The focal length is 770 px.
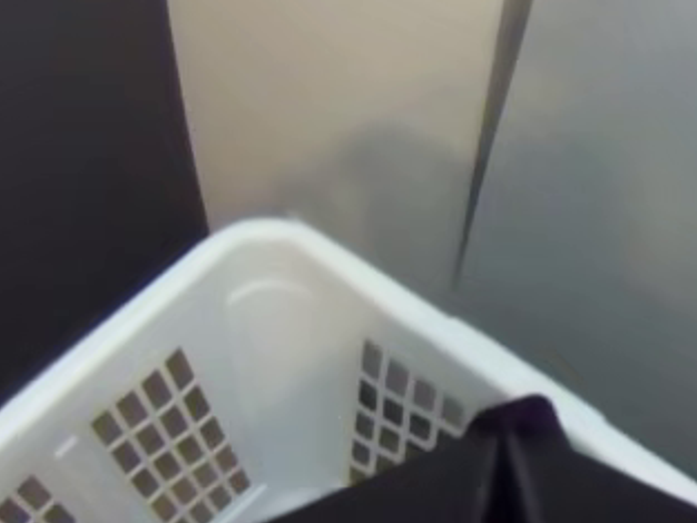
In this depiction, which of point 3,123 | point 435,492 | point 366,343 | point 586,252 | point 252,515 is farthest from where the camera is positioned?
point 3,123

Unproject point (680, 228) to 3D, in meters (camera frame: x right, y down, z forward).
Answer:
(0.277, -0.028, 0.603)

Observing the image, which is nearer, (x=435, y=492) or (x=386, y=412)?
(x=435, y=492)

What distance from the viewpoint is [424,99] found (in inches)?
29.95

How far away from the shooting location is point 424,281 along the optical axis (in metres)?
0.953

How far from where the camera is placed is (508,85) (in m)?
0.661

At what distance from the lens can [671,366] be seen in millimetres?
705

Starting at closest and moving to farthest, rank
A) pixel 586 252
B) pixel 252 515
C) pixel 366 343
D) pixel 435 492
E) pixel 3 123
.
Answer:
pixel 435 492, pixel 366 343, pixel 252 515, pixel 586 252, pixel 3 123

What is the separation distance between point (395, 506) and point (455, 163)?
0.729 meters

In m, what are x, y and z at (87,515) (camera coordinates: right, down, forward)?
(-0.182, 0.169, 0.483)

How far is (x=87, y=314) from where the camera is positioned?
1293 mm

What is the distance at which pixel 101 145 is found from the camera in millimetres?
1113

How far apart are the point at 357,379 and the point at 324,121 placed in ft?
1.520

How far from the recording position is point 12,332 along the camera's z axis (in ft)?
3.803

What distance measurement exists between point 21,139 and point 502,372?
2.656ft

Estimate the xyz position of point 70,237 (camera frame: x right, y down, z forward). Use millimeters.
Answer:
(-443, -36, 1161)

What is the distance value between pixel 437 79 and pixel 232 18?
1.147ft

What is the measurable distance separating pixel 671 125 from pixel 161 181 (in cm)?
90.5

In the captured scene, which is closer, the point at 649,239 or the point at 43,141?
the point at 649,239

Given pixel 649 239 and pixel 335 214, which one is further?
pixel 335 214

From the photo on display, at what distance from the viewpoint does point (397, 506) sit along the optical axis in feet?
0.226

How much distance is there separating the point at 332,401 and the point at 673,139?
333 mm

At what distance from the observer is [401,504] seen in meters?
0.070
